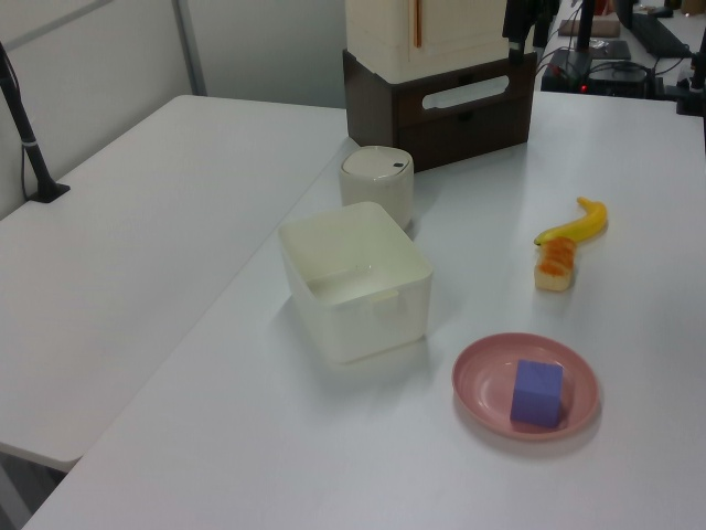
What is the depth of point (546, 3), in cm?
101.5
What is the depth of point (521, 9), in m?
0.96
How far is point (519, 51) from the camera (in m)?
1.01
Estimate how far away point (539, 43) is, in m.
1.08
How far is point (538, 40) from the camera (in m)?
1.08
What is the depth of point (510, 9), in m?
0.97
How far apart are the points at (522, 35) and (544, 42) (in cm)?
10.6
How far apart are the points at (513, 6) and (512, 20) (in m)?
0.02
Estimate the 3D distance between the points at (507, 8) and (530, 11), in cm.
4.4
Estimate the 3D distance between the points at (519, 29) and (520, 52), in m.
0.05
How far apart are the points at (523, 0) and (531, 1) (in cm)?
2.9
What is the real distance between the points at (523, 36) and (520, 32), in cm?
1.8
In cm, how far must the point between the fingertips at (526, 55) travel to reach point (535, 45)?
4.5
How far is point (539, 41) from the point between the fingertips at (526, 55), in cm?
4.5
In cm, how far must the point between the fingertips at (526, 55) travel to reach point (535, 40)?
4.6
